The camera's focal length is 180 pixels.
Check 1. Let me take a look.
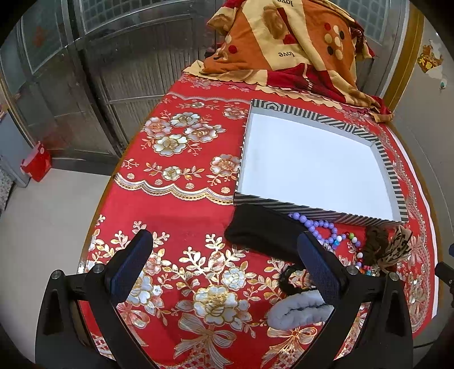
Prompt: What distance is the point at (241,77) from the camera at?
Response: It's about 44.1 centimeters away.

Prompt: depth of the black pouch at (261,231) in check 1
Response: Maybe 18.8 centimeters.

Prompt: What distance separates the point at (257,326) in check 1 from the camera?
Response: About 15.2 centimeters.

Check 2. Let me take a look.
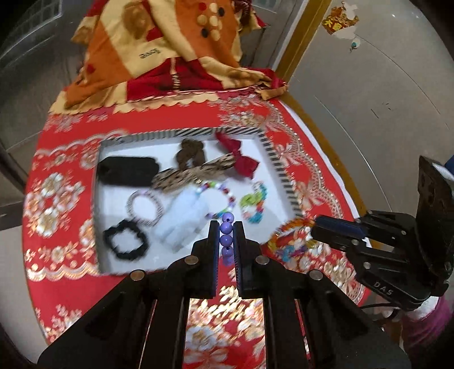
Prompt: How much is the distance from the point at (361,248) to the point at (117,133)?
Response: ~43.7 centimeters

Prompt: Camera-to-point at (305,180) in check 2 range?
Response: Around 37.8 centimeters.

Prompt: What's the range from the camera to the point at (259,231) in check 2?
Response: It's roughly 28.9 centimeters from the lens.

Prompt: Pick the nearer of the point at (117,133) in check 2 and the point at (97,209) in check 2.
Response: The closer one is the point at (97,209) in check 2.

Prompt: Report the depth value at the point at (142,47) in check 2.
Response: Its depth is about 34.1 centimeters.

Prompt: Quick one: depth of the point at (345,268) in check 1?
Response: Somewhere near 6.5 centimeters.

